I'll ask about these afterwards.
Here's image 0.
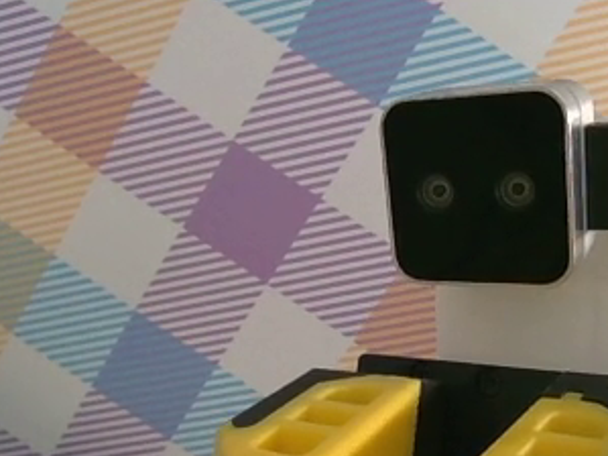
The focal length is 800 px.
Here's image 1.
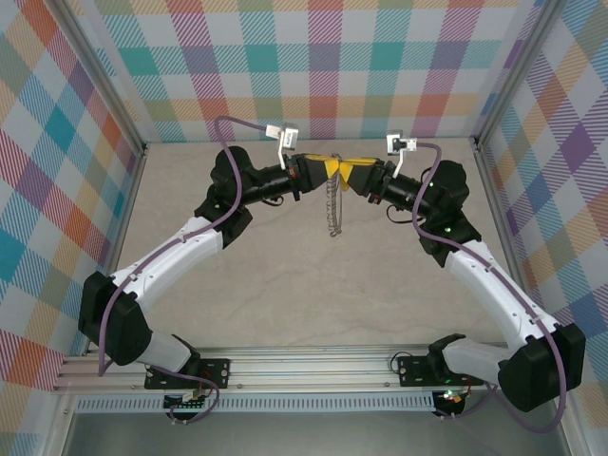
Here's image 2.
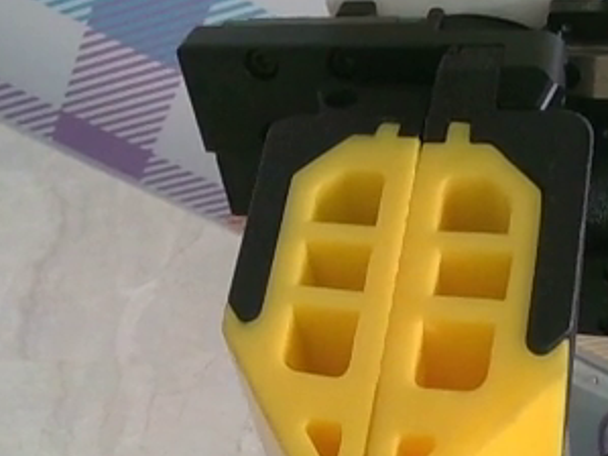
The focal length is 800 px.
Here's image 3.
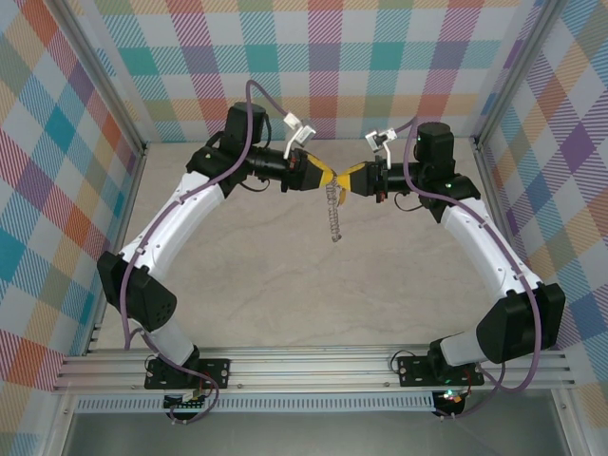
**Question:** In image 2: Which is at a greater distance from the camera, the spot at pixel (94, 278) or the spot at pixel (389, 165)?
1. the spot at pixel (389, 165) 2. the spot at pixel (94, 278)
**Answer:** 2

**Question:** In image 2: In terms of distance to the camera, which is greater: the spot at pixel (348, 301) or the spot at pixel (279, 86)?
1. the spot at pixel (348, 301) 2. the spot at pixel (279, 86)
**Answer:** 2

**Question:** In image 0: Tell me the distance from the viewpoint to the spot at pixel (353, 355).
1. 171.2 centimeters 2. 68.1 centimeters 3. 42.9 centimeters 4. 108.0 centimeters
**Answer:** 2

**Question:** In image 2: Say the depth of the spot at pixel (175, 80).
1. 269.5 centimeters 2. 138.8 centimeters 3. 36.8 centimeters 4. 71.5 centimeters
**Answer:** 4

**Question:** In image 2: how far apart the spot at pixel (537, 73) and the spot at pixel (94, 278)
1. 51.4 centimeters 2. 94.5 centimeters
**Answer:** 1

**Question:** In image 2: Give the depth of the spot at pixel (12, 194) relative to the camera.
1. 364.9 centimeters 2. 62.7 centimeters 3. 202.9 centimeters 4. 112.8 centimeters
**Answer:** 2

